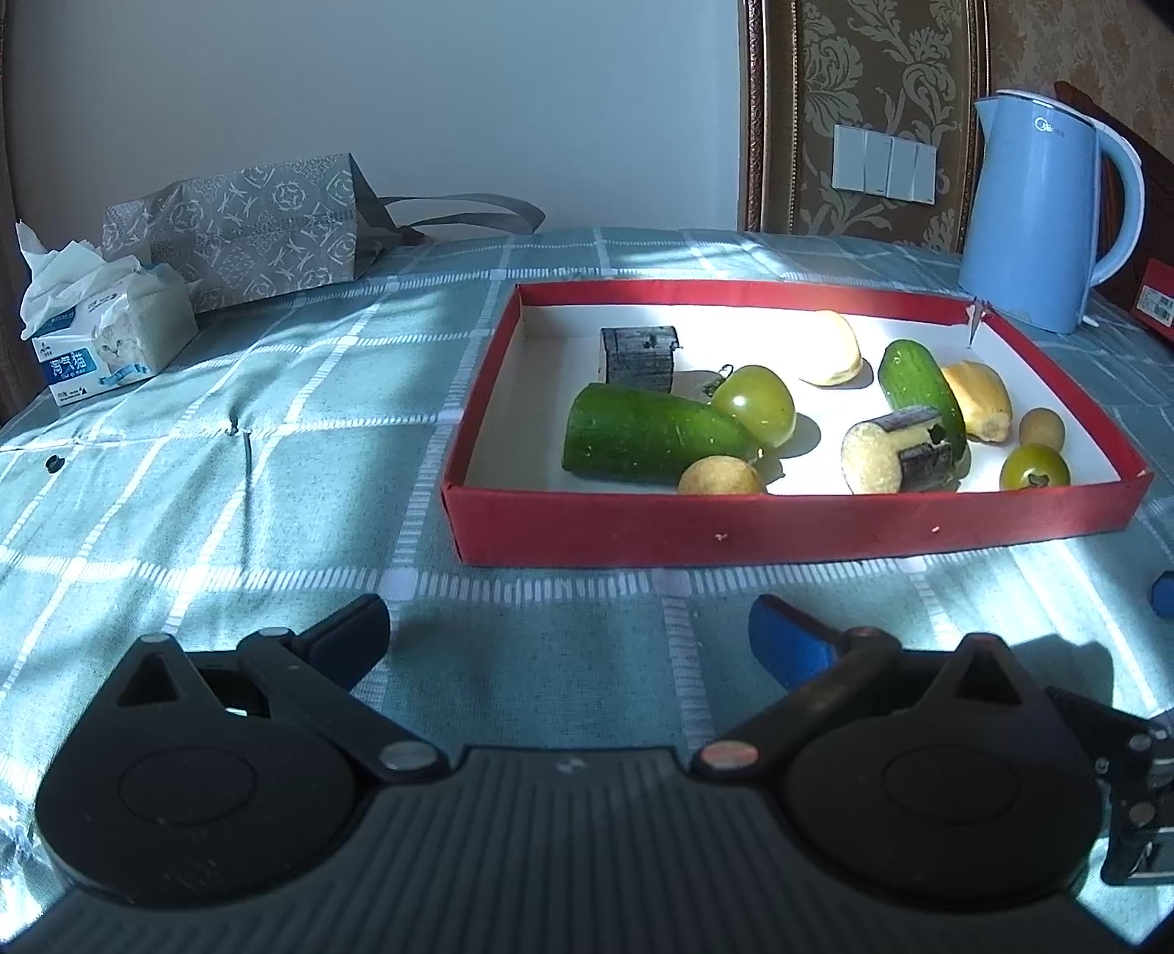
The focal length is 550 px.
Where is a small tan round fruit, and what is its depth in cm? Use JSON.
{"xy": [715, 475], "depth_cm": 16.5}
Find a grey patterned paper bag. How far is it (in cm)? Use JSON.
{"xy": [254, 233], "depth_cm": 40.3}
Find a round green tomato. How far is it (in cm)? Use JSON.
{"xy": [756, 395], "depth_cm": 20.2}
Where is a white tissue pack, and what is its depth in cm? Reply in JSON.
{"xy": [119, 336], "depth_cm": 30.2}
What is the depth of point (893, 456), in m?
0.169
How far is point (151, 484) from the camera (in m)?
0.221
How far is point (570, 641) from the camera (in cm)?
15.5
